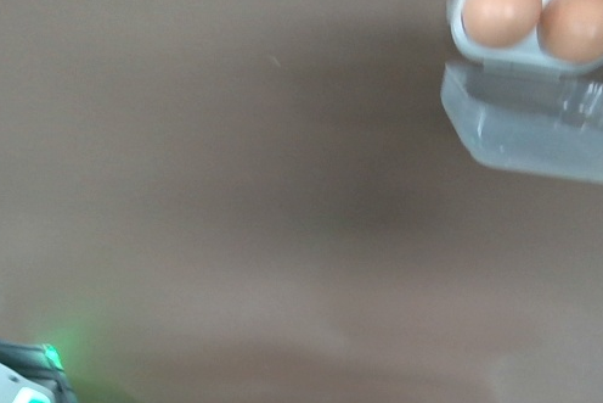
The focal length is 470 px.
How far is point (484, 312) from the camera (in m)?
0.472
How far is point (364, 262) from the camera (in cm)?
44.1
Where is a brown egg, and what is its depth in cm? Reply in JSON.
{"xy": [502, 6], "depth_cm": 25.5}
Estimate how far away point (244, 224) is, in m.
0.420
